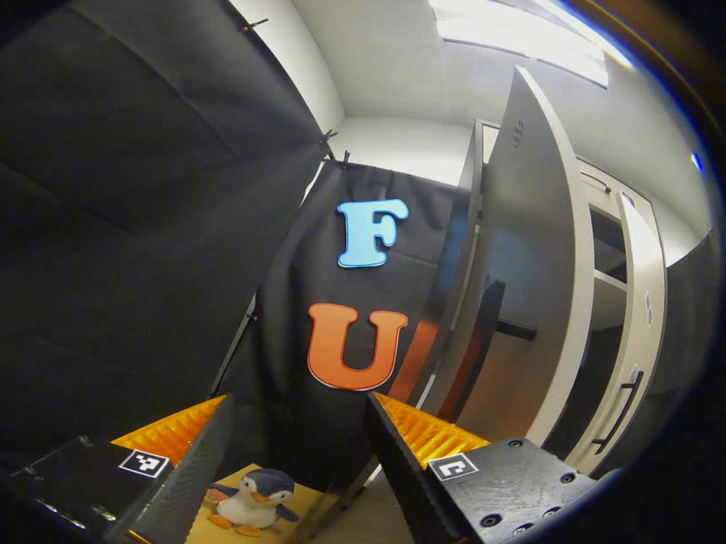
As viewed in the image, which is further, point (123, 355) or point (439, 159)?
point (439, 159)

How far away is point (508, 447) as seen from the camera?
2.88 inches

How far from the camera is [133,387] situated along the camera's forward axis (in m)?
0.450

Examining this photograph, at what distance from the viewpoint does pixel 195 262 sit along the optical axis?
627 mm

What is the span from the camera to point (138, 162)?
0.395 metres

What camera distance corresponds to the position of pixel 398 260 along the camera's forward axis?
3.389ft

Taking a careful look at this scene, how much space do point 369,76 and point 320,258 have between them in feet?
6.545

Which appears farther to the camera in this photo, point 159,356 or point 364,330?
point 364,330

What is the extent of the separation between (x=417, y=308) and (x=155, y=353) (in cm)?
83.1

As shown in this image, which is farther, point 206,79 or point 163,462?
point 206,79

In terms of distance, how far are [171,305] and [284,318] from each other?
15.52 inches

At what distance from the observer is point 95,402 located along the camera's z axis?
33.0 cm

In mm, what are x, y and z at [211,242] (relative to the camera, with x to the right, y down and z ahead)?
(-409, -93, 674)

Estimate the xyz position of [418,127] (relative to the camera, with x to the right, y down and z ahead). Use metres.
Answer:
(0.560, -1.464, 2.168)

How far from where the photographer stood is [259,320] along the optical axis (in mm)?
885

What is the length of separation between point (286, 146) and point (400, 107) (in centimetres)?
179.3

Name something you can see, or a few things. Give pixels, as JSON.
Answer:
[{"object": "plush penguin", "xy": [253, 499]}]

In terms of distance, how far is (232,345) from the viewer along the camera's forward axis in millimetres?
844
